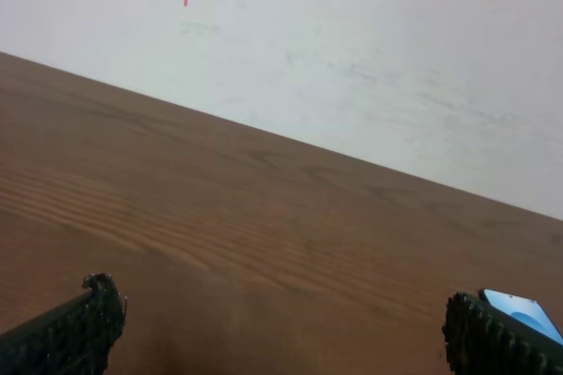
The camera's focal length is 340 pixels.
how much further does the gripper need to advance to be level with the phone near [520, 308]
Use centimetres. Roughly 21.3 cm
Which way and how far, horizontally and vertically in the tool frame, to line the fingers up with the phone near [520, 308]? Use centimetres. 26.7 cm right, 21.5 cm down
